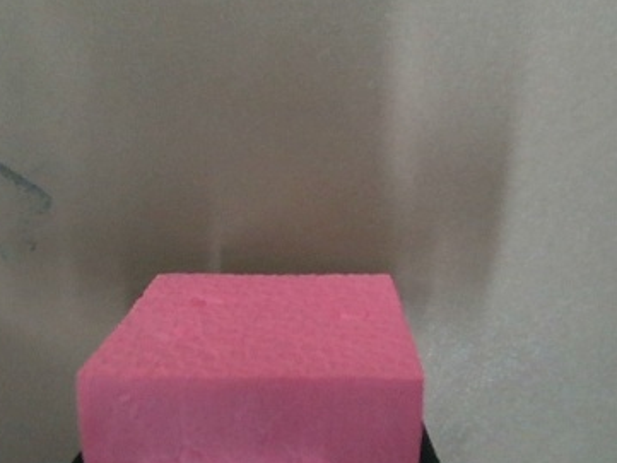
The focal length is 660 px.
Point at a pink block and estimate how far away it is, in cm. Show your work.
Position in the image: (252, 404)
Endpoints: (82, 441), (419, 441)
Span in the image = 419 - 82 = 337 px
Physical span ≈ 5.7 cm
Distance = focal length * physical span / span in the image = 660 * 5.7 / 337 = 11.2 cm
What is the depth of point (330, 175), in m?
0.169
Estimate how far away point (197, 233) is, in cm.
17.6
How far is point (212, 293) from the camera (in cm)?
14.8
